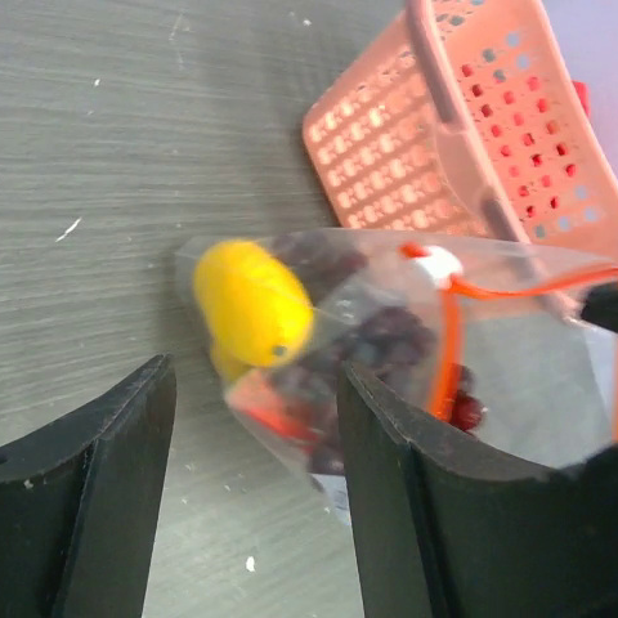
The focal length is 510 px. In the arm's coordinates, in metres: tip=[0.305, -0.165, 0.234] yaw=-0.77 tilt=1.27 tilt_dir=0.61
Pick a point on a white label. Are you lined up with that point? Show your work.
White label: pixel (334, 486)
Spot straight below the gripper: (78, 429)
Gap right in the image ~ 0.110 m
Gap up in the image ~ -0.033 m
Image right, in the arm's axes = (cos(yaw), sin(yaw)) = (cos(-0.77), sin(-0.77)) = (0.718, -0.696)
Image up, in the arm's axes = (-sin(yaw), cos(yaw)) = (0.696, 0.718)
Move = gap right * image right + gap up * image up = 0.110 * (0.718, -0.696) + (-0.033) * (0.696, 0.718) = (0.056, -0.100) m
New position = tip + move = (0.305, -0.165) + (0.056, -0.100) = (0.361, -0.265) m
Distance to move = sqrt(0.056**2 + (-0.100)**2) = 0.115 m
Lined up (within 0.02 m)? 0.115 >= 0.02, so no
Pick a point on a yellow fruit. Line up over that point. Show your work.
Yellow fruit: pixel (256, 309)
Spot straight below the gripper: (78, 429)
Gap right in the image ~ 0.067 m
Gap up in the image ~ 0.063 m
Image right, in the arm's axes = (cos(yaw), sin(yaw)) = (cos(-0.77), sin(-0.77)) = (0.718, -0.696)
Image up, in the arm's axes = (-sin(yaw), cos(yaw)) = (0.696, 0.718)
Move = gap right * image right + gap up * image up = 0.067 * (0.718, -0.696) + 0.063 * (0.696, 0.718) = (0.092, -0.001) m
New position = tip + move = (0.305, -0.165) + (0.092, -0.001) = (0.397, -0.166) m
Distance to move = sqrt(0.092**2 + (-0.001)**2) = 0.092 m
Lined up before moving (within 0.02 m)? 0.092 >= 0.02, so no
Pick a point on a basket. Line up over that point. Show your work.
Basket: pixel (455, 129)
Spot straight below the gripper: (78, 429)
Gap right in the image ~ 0.183 m
Gap up in the image ~ 0.197 m
Image right, in the arm's axes = (cos(yaw), sin(yaw)) = (cos(-0.77), sin(-0.77)) = (0.718, -0.696)
Image up, in the arm's axes = (-sin(yaw), cos(yaw)) = (0.696, 0.718)
Move = gap right * image right + gap up * image up = 0.183 * (0.718, -0.696) + 0.197 * (0.696, 0.718) = (0.269, 0.014) m
New position = tip + move = (0.305, -0.165) + (0.269, 0.014) = (0.574, -0.151) m
Distance to move = sqrt(0.269**2 + 0.014**2) = 0.269 m
Lined up before moving (within 0.02 m)? 0.269 >= 0.02, so no
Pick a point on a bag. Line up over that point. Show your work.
Bag: pixel (280, 344)
Spot straight below the gripper: (78, 429)
Gap right in the image ~ 0.078 m
Gap up in the image ~ 0.043 m
Image right, in the arm's axes = (cos(yaw), sin(yaw)) = (cos(-0.77), sin(-0.77)) = (0.718, -0.696)
Image up, in the arm's axes = (-sin(yaw), cos(yaw)) = (0.696, 0.718)
Move = gap right * image right + gap up * image up = 0.078 * (0.718, -0.696) + 0.043 * (0.696, 0.718) = (0.086, -0.023) m
New position = tip + move = (0.305, -0.165) + (0.086, -0.023) = (0.391, -0.188) m
Distance to move = sqrt(0.086**2 + (-0.023)**2) = 0.089 m
Lined up before moving (within 0.02 m)? 0.089 >= 0.02, so no
